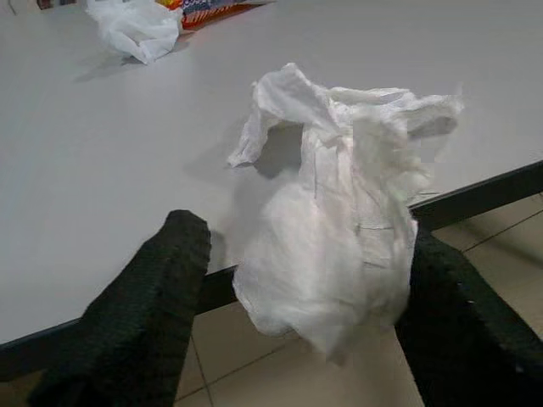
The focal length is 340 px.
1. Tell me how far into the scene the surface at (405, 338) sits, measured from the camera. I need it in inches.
3.1
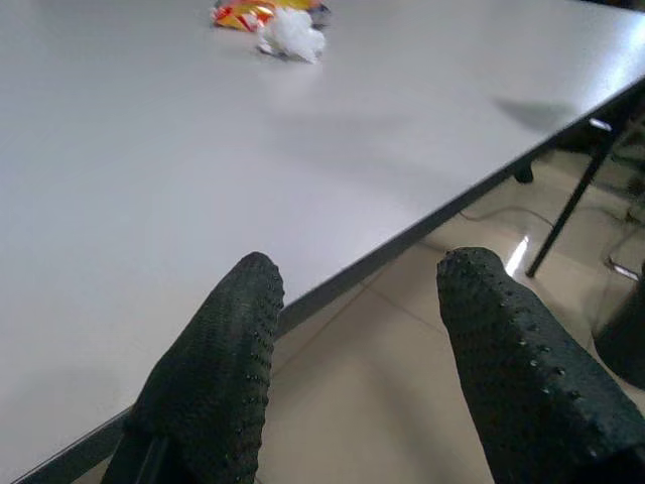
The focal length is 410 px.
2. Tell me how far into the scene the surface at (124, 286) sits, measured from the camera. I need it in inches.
6.6
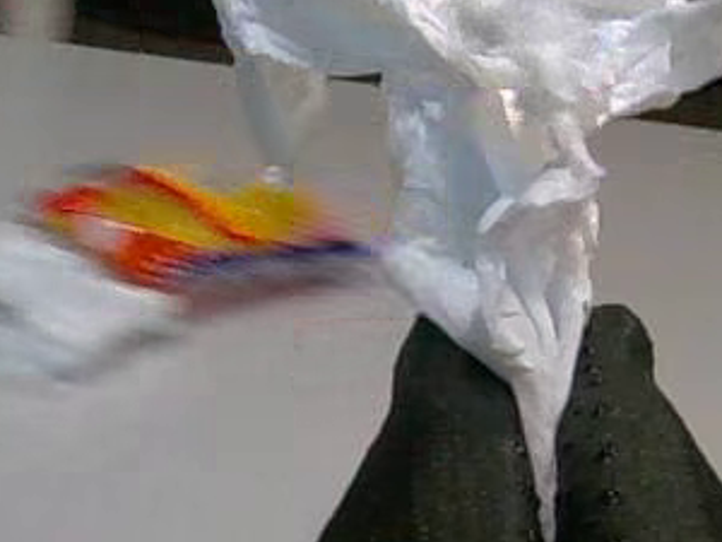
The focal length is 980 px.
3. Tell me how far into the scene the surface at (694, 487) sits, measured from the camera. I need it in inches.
2.6
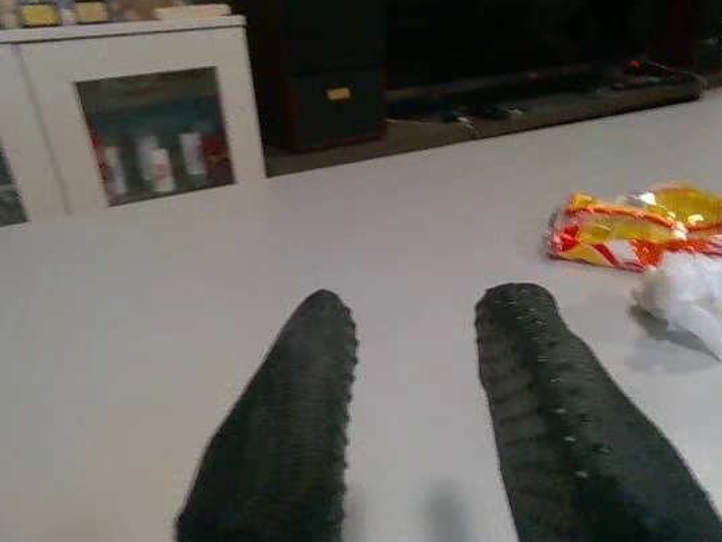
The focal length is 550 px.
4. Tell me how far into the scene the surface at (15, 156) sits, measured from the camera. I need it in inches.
33.9
